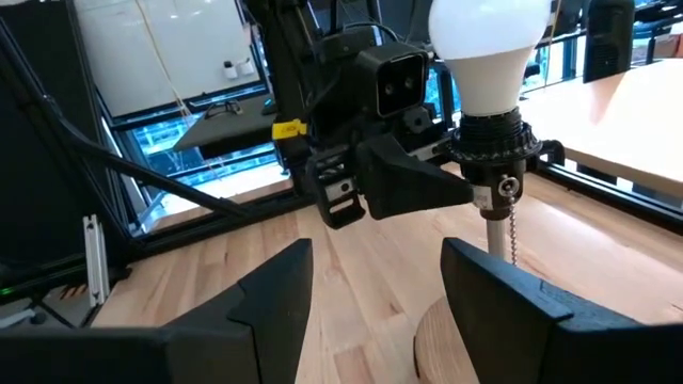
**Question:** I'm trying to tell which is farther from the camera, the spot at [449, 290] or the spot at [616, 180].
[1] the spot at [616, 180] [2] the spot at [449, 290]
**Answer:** 1

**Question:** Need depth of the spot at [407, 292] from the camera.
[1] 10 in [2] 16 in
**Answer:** 2

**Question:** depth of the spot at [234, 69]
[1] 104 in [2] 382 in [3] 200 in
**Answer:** 1

